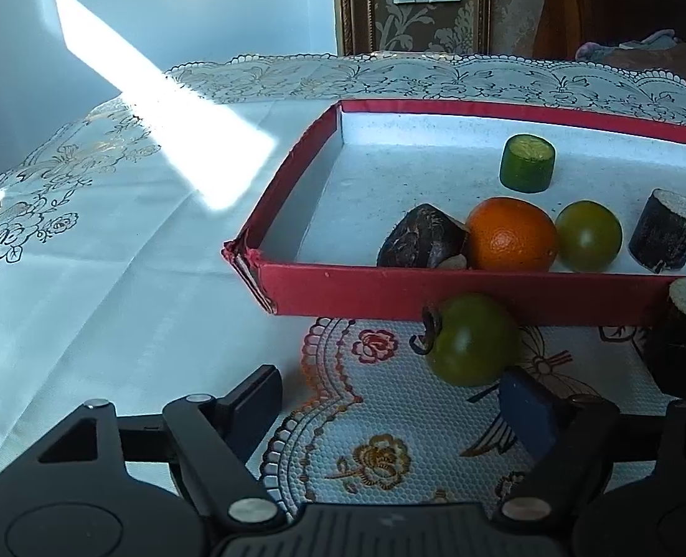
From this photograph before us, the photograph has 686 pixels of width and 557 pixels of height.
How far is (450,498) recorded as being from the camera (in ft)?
0.429

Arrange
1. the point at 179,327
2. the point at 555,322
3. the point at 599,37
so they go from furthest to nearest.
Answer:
the point at 599,37 → the point at 179,327 → the point at 555,322

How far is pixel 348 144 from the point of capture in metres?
0.329

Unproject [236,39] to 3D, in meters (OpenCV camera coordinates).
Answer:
(-0.200, -0.426, 0.748)

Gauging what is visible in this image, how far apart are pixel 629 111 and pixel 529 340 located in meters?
0.368

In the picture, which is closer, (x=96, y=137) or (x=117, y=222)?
(x=117, y=222)

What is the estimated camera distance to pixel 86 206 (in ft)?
0.982

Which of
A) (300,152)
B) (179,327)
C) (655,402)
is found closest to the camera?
(655,402)

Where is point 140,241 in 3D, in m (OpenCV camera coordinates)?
(-0.119, -0.020, 0.254)

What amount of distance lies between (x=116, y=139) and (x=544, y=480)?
0.460 m

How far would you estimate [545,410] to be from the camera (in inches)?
3.89

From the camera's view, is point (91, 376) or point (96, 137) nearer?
point (91, 376)

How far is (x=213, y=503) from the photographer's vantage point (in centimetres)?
6.5

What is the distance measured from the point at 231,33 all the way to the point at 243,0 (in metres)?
0.064

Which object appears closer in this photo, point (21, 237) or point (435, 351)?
point (435, 351)

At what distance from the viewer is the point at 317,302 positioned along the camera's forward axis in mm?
185

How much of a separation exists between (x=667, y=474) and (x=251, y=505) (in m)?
0.066

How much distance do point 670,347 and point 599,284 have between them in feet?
0.123

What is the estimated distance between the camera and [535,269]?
0.591 feet

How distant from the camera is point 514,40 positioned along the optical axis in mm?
1049

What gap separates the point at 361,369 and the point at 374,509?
0.112 metres

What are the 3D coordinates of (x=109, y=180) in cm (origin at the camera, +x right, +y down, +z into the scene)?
(-18.5, -7.4, 32.9)

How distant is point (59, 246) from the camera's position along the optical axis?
0.260 m
